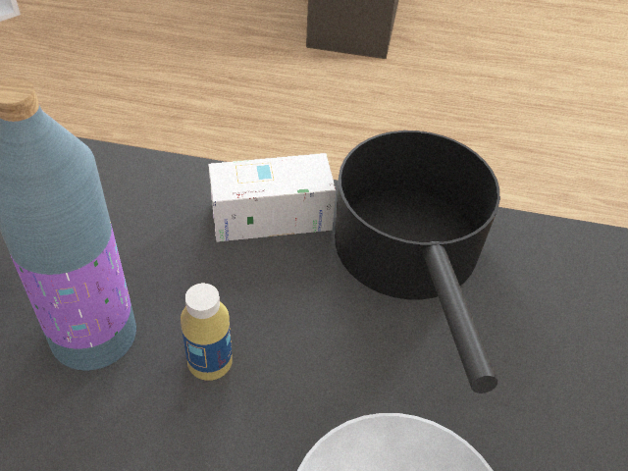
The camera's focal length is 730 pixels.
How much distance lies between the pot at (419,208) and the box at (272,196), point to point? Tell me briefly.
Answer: Roughly 19.1 cm in a straight line.
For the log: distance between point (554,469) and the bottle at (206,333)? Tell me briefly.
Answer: Looks like 34.1 cm.
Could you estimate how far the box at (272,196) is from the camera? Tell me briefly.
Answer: Roughly 78.7 cm from the viewpoint.
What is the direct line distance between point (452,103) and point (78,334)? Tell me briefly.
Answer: Approximately 150.7 cm.
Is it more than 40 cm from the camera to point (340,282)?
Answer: Yes.
